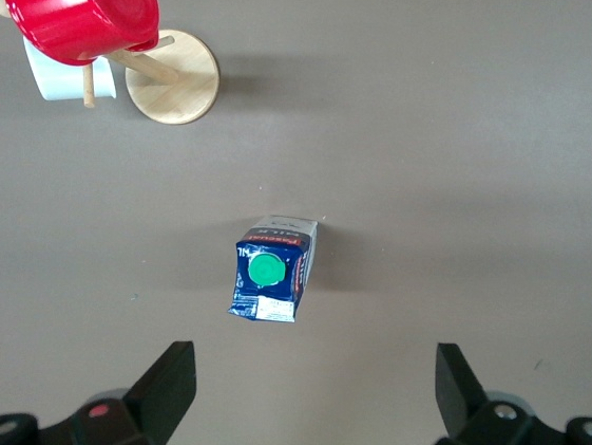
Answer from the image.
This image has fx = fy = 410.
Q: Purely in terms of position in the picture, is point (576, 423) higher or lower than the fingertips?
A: lower
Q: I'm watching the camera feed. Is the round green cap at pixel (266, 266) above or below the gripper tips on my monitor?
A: above
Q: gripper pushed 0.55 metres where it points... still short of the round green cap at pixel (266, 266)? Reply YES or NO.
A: NO
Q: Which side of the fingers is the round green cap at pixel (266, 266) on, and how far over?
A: 63 millimetres left
